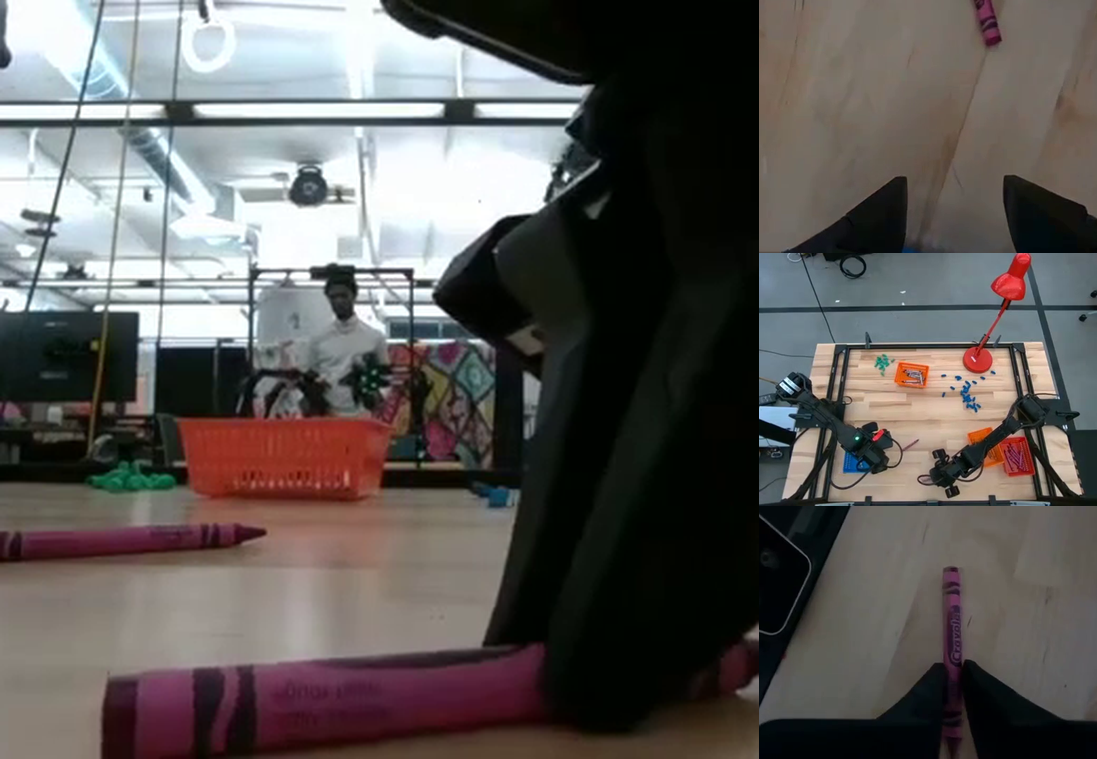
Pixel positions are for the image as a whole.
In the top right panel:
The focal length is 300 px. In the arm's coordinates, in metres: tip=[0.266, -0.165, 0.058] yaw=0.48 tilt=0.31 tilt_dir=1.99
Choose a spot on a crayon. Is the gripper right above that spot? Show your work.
Crayon: at (983, 7)
Going straight down, the gripper lands at: (947, 163)
Gap right in the image ≈ 0.018 m
Gap up in the image ≈ 0.085 m
Image right, in the arm's axes = (cos(yaw), sin(yaw)) = (cos(0.48), sin(0.48)) = (0.887, 0.462)
Image up, in the arm's axes = (-sin(yaw), cos(yaw)) = (-0.462, 0.887)
Move = gap right × image right + gap up × image up = 0.018 × (0.887, 0.462) + 0.085 × (-0.462, 0.887) = (-0.023, 0.084) m
New position = tip + move = (0.266, -0.165) + (-0.023, 0.084) = (0.243, -0.081) m
Distance to move = √((-0.023)² + 0.084²) = 0.087 m
Lined up (within 0.02 m)? 0.087 ≥ 0.02, so no
